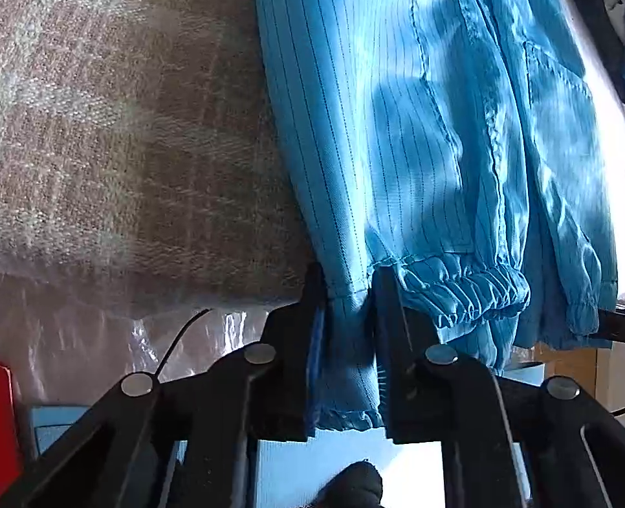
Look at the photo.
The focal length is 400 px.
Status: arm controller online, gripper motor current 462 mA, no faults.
Need to know if the elastic cuff at (462, 291) is further from the camera than the point at (79, 295). Write 1 for yes and 0 for no. 1
Find the depth of the spot at (22, 26). No need to be exact. 9 centimetres.
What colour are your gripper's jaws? Black.
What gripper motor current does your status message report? The gripper motor current is reported as 462 mA.
Say the depth of the bright blue pinstriped jacket at (410, 39). No need to be exact. 17 centimetres.
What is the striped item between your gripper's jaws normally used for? It is a garment, normally worn on the body as clothing.
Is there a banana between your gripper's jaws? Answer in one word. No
